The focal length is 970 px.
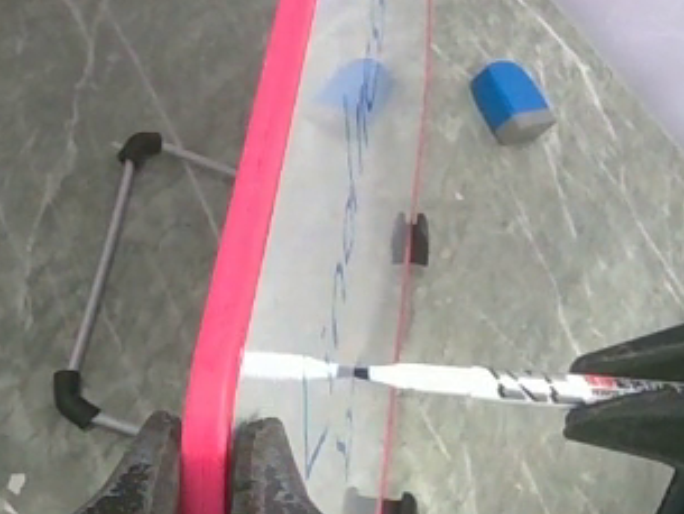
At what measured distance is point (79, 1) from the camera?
0.496 m

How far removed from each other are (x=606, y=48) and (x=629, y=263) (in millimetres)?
250

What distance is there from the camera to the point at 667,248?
0.713 m

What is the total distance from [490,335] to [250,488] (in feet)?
1.510

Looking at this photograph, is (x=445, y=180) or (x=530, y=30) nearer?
(x=445, y=180)

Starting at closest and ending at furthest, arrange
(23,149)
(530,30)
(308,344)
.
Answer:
(308,344) → (23,149) → (530,30)

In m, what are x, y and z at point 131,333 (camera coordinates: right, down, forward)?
(-0.094, 0.034, 0.423)

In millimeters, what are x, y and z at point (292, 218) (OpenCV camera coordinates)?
(-9, -6, 163)

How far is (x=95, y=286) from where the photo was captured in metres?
0.421

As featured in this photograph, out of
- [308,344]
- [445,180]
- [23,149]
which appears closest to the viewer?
[308,344]

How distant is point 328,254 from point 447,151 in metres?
0.424

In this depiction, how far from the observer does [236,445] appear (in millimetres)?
125

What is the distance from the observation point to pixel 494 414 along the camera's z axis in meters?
0.530

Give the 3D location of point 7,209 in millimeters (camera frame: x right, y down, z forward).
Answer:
(-147, -20, 414)

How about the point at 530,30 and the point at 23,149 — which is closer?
the point at 23,149

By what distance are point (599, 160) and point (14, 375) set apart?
0.475 m

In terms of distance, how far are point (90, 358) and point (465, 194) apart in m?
0.282

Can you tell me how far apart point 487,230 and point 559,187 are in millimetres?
92

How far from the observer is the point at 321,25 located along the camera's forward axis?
0.183 m

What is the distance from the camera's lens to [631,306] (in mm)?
654

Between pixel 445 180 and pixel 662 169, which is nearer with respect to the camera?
pixel 445 180

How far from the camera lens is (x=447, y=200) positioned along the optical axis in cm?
59.2

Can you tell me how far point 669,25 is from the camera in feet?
2.666
